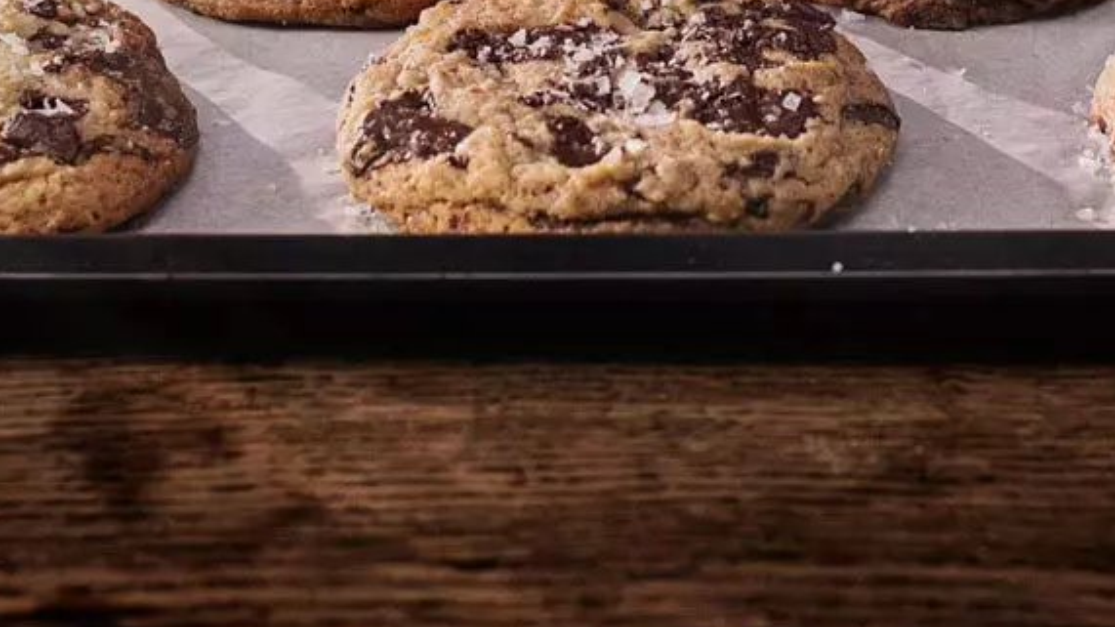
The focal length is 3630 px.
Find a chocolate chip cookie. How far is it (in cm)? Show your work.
Location: (618, 108)
Opposite edges: (340, 114), (891, 108)
Apparent size = sqrt((891 - 340)**2 + (114 - 108)**2) = 551 px
Actual size ~ 9.9 cm
Distance from the camera = focal length * actual size / apparent size = 3630 * 9.9 / 551 = 65.2 cm
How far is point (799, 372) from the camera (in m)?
0.605
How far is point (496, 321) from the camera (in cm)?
61.0
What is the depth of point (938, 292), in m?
0.600
